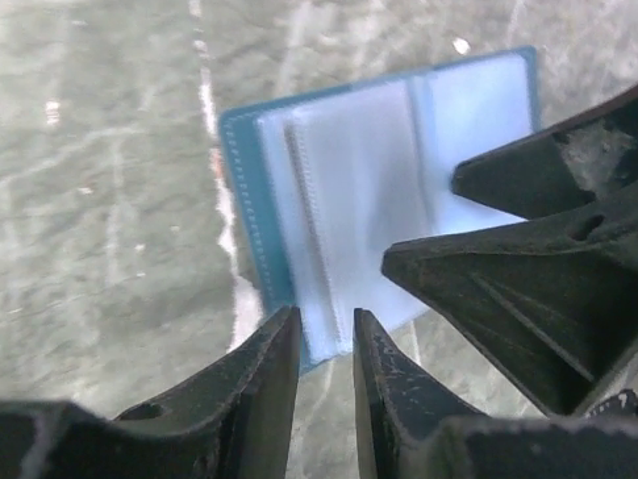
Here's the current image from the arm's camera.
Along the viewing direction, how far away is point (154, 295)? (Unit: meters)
About 0.185m.
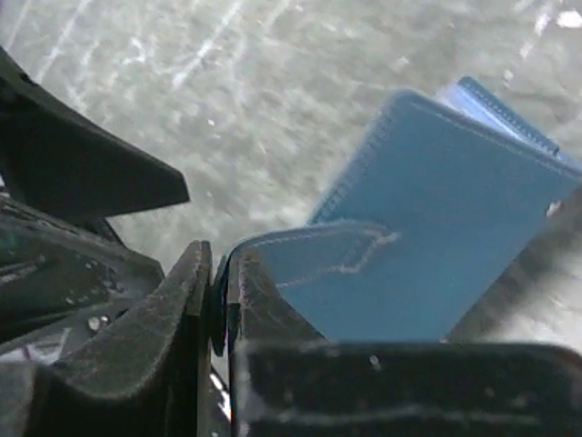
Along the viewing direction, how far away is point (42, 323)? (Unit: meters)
About 0.188m.
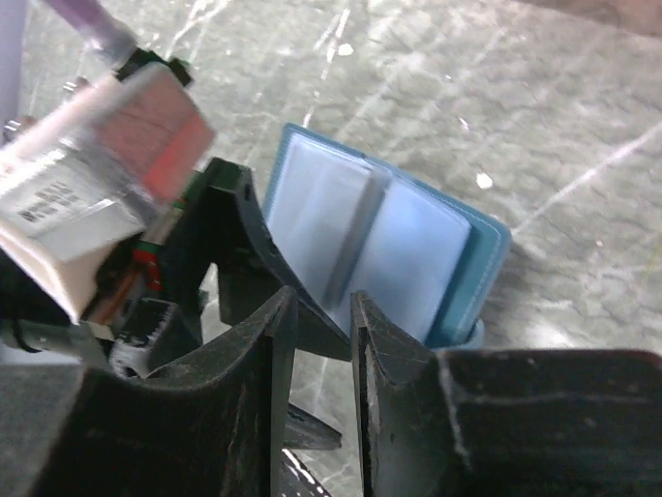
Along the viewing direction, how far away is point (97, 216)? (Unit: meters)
About 0.101m.
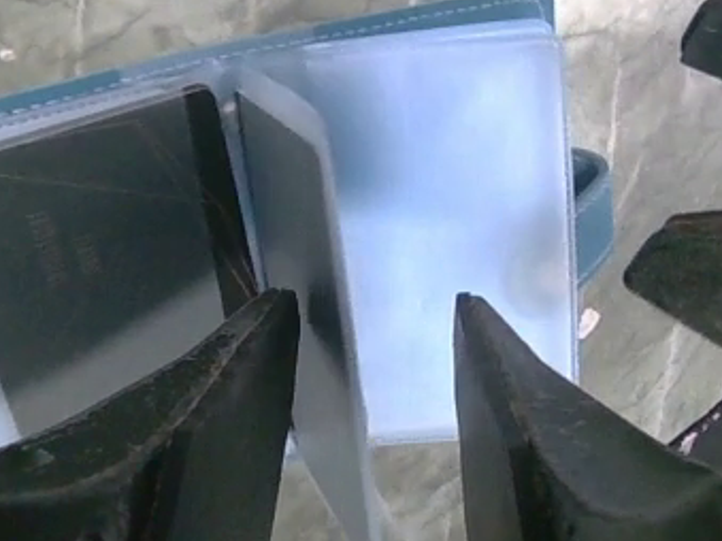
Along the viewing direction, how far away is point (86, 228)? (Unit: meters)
About 0.156m.
